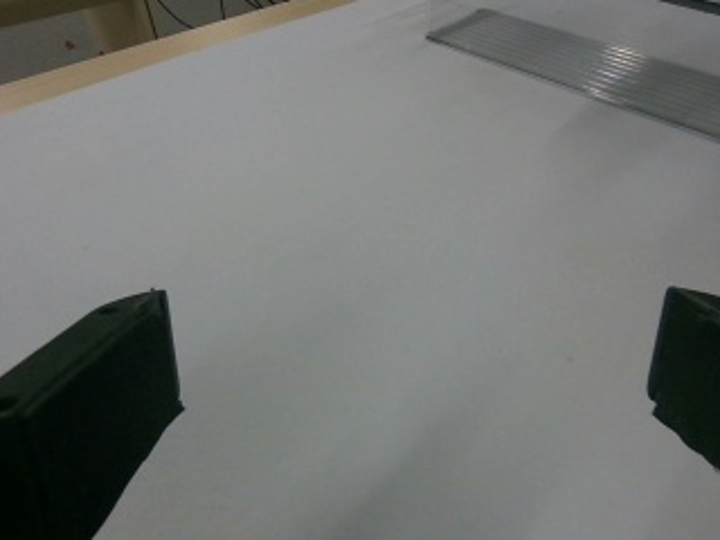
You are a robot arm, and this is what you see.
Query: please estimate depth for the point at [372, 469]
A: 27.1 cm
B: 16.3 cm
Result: B
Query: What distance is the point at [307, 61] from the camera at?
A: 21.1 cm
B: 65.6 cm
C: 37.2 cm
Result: C
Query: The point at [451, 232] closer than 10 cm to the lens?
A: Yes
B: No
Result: B
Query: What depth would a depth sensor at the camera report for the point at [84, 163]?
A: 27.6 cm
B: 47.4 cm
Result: A
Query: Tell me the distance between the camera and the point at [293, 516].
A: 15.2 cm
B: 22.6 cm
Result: A
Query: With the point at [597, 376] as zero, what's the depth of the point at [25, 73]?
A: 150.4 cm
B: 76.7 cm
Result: A
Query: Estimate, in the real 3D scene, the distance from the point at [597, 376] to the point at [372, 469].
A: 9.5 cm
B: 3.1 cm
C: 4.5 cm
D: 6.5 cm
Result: A
